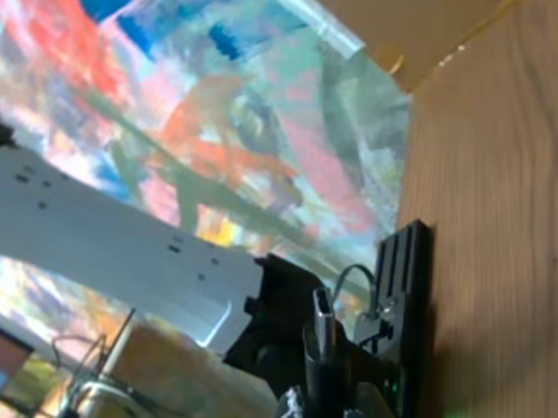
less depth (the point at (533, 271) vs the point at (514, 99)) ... point at (533, 271)
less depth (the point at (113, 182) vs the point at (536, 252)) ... point at (536, 252)
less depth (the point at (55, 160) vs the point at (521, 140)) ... point at (521, 140)
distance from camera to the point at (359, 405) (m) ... 0.08
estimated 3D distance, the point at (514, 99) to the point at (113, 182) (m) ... 0.91
